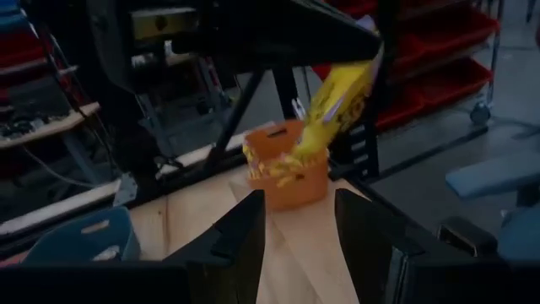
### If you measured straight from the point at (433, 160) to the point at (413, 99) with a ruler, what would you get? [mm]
427 mm

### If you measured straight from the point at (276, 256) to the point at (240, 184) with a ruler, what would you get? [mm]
218 mm

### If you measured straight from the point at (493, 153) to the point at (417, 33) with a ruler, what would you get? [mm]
901 mm

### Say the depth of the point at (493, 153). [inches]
68 in

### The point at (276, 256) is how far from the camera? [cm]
39 cm

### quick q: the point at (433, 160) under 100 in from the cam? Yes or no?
yes

